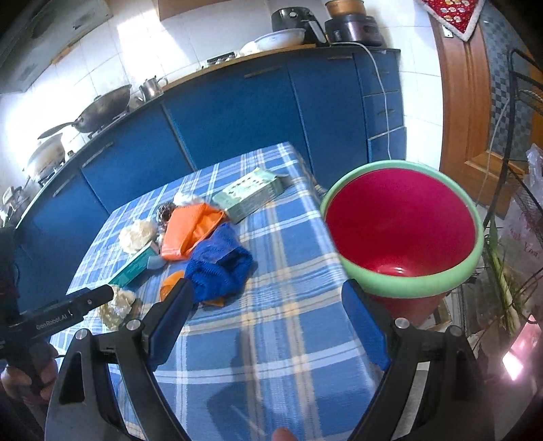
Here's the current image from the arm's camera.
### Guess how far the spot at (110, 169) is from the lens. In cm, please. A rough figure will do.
55 centimeters

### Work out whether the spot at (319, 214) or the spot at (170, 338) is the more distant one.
the spot at (319, 214)

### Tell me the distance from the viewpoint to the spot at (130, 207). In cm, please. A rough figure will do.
48 centimeters

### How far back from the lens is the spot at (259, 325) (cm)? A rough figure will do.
16 centimeters

